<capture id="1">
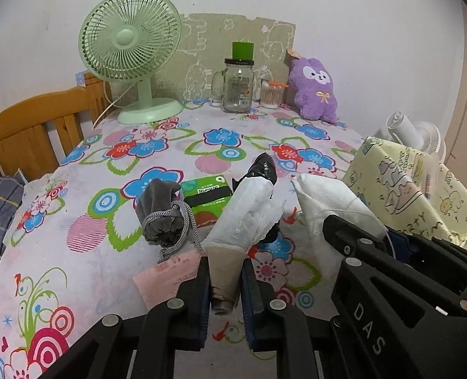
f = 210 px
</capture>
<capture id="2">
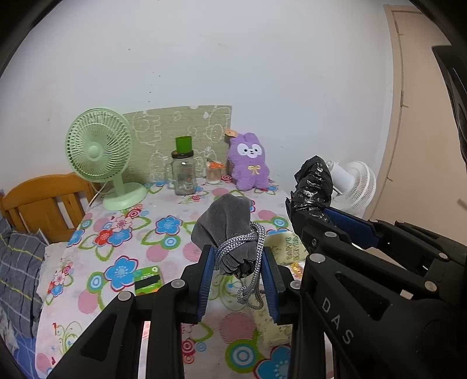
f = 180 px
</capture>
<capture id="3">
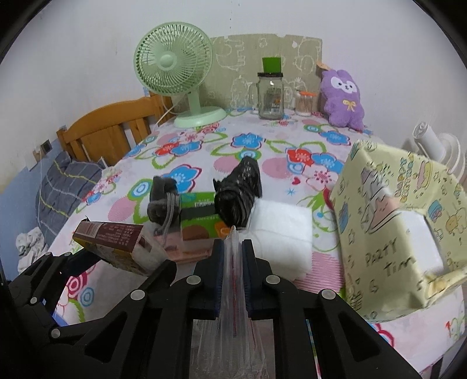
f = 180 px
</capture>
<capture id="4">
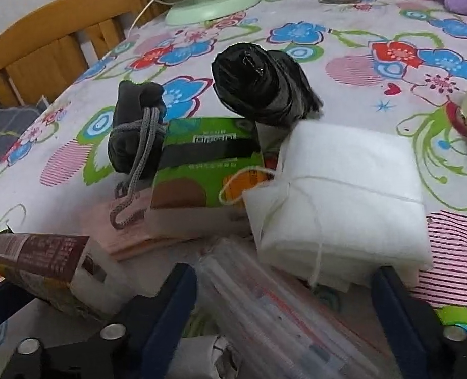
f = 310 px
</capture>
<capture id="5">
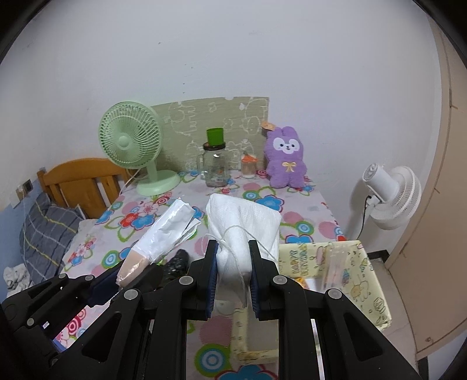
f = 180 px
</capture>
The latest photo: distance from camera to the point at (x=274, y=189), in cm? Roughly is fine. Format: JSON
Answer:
{"result_cm": 56}
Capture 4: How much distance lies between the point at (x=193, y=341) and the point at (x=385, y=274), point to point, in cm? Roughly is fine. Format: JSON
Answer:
{"result_cm": 7}
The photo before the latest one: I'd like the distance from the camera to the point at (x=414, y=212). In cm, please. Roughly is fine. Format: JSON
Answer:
{"result_cm": 11}
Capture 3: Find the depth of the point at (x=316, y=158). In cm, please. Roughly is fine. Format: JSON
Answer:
{"result_cm": 30}
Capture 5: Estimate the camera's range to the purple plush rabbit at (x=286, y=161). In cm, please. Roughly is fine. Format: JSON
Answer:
{"result_cm": 54}
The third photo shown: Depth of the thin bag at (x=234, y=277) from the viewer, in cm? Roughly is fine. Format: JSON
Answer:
{"result_cm": 11}
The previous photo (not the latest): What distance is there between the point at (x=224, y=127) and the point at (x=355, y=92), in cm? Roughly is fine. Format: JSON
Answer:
{"result_cm": 12}
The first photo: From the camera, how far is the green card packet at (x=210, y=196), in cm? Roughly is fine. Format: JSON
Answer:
{"result_cm": 22}
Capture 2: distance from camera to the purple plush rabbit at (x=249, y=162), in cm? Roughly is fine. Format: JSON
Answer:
{"result_cm": 60}
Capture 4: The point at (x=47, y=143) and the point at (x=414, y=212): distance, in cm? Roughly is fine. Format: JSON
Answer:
{"result_cm": 33}
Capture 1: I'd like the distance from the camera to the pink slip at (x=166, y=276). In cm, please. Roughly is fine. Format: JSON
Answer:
{"result_cm": 15}
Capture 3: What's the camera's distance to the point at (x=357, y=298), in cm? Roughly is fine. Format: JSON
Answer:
{"result_cm": 10}
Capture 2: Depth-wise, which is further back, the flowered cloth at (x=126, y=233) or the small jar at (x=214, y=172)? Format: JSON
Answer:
{"result": "small jar"}
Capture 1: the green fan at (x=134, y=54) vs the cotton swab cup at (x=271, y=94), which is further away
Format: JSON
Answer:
{"result": "cotton swab cup"}
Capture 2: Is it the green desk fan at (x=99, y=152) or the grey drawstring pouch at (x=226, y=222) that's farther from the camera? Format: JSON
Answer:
{"result": "green desk fan"}
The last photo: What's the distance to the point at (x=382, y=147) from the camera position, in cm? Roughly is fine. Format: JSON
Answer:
{"result_cm": 58}
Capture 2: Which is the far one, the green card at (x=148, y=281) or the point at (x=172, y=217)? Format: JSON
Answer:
{"result": "point at (x=172, y=217)"}
